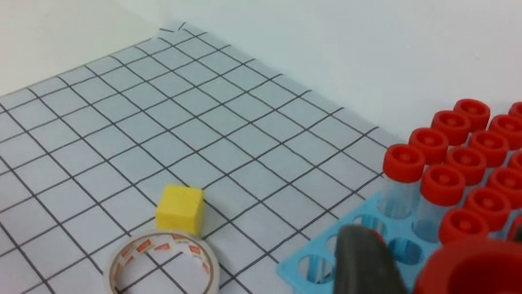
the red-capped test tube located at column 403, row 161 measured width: 2.4 centimeters
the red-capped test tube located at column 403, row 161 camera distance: 43.1 centimeters
